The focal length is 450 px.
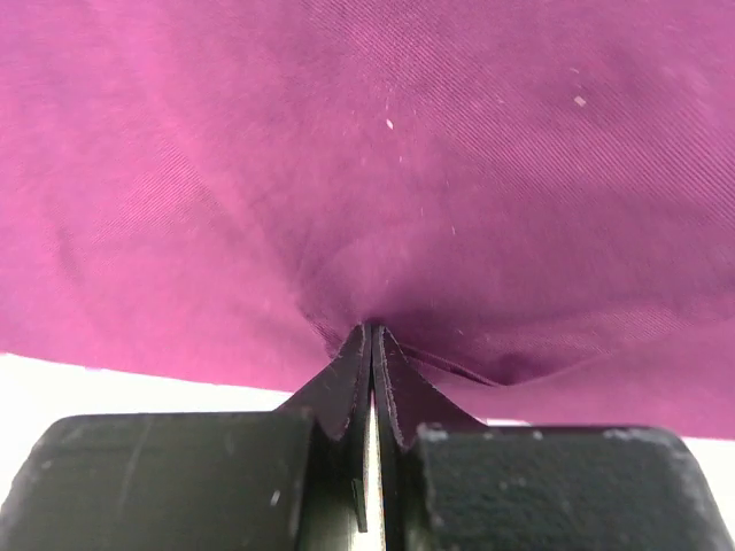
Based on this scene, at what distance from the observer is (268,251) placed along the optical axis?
15.5 cm

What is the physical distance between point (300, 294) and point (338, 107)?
0.213 ft

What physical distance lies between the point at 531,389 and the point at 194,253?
5.05 inches

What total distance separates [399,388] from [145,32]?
0.123m

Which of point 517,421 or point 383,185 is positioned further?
point 383,185

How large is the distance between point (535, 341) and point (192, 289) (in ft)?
0.416

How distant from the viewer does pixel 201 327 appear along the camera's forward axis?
184 mm

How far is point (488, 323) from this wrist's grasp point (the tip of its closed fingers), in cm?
3.8

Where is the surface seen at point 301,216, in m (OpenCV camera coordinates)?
(-0.024, -0.021, 0.144)

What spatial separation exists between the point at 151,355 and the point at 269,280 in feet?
0.272

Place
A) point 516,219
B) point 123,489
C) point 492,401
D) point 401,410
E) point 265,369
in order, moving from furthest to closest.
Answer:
point 265,369 > point 492,401 > point 516,219 > point 401,410 > point 123,489

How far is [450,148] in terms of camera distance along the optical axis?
0.123 meters

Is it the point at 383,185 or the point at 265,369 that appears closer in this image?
the point at 383,185

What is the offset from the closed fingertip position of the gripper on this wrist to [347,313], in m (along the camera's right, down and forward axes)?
(-0.008, -0.007, 0.004)

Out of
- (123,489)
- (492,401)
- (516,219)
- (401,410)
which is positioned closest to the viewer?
(123,489)

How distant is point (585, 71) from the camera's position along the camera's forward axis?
10.9 centimetres

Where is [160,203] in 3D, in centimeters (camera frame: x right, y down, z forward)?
(-7.6, -2.8, 15.8)

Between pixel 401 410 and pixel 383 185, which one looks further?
pixel 383 185

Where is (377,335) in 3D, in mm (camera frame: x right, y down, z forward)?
(0, 15, 132)

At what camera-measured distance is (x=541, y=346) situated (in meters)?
0.142

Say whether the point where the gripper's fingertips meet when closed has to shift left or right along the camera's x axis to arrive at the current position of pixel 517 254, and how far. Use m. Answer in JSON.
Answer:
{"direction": "right", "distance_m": 0.042}

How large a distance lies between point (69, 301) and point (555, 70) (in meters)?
0.210

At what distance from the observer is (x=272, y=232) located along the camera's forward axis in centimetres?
15.0

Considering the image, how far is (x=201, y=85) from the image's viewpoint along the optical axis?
130 mm

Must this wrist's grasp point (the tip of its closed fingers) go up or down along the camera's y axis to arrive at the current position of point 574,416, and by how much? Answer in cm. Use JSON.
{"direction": "down", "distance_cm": 2.8}

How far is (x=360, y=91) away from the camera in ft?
0.402

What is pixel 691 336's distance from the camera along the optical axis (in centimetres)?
13.3
